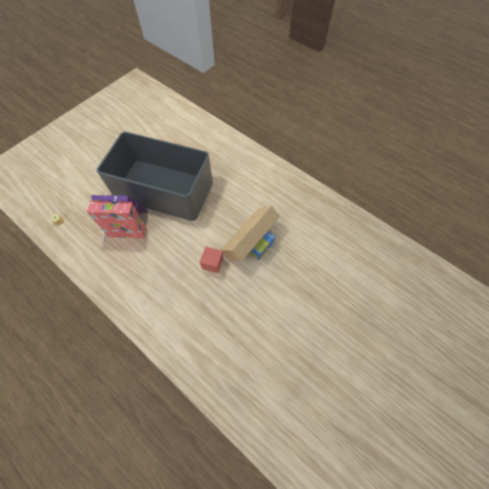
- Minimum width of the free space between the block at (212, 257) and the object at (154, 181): 11.2 centimetres
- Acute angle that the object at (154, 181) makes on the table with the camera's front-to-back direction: 72°
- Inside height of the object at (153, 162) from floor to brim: 11.5 centimetres
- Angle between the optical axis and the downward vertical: 26°
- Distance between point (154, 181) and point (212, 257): 33.3 centimetres
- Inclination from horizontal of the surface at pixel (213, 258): 1°
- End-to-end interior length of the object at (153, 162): 25.5 centimetres
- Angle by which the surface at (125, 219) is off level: 90°
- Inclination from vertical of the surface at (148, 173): 90°
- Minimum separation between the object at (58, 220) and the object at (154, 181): 14.9 centimetres
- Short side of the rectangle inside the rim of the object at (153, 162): 14.6 centimetres
